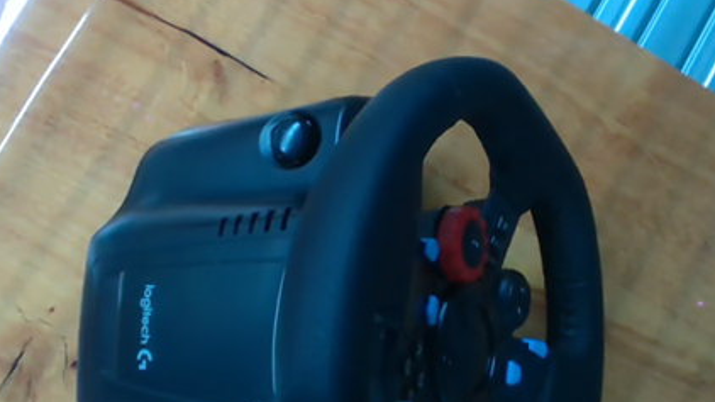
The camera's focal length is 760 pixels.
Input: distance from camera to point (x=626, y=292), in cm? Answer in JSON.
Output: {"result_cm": 55.4}
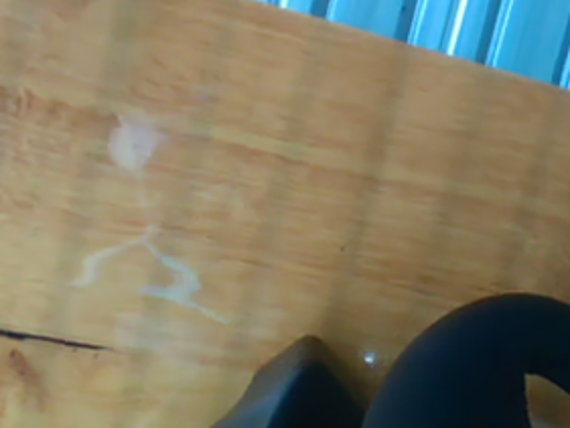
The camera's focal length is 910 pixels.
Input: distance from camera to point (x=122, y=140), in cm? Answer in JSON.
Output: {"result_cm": 41.4}
